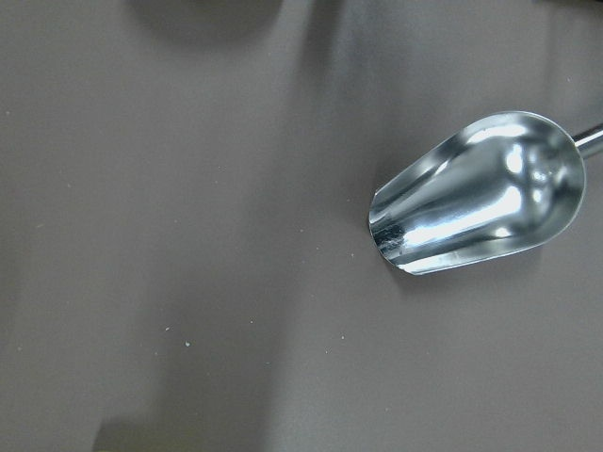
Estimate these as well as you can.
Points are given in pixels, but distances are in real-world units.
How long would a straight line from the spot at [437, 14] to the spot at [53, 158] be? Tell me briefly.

About 33.1 centimeters.

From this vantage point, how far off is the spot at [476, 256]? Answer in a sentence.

That's 31.6 centimeters.

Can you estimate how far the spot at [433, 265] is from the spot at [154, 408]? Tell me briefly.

About 23.4 centimeters.

